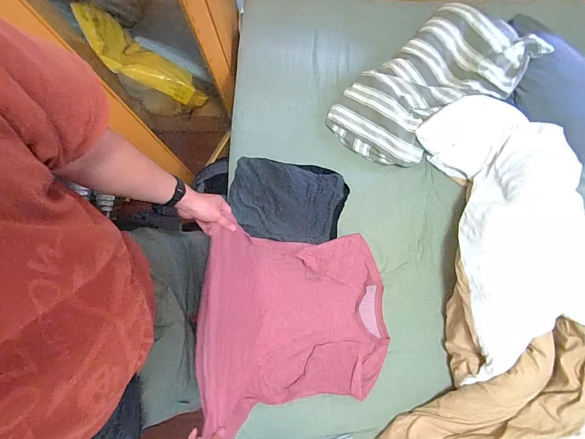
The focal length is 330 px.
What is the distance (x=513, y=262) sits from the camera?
2.677 ft

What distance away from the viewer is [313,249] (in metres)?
1.006

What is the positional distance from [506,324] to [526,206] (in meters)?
0.309

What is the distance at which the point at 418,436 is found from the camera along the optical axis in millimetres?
870

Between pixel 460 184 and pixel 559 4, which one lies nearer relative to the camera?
pixel 460 184

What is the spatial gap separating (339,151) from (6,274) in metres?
1.013

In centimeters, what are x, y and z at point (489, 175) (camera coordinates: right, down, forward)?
(59.6, -13.2, 98.7)

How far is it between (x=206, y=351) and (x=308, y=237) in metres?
0.434

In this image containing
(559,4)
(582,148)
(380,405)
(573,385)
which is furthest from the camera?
(559,4)

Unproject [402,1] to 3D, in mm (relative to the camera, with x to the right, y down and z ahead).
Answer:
(410, -808, 1245)

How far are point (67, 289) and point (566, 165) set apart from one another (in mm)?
1164

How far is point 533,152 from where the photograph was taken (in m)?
0.892

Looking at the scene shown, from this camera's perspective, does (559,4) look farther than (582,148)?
Yes

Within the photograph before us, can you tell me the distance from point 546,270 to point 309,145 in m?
0.776

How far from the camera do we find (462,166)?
1.064 metres

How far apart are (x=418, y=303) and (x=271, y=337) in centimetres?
46.8

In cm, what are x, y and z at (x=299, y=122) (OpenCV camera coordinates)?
(2.8, -34.1, 117.8)

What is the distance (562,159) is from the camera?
90.5cm

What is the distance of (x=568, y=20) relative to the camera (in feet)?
4.131

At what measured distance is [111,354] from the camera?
1.198 ft

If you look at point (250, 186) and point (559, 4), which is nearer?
point (250, 186)

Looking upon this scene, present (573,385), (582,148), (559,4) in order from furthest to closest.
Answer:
(559,4)
(582,148)
(573,385)

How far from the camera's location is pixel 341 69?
121.3 cm
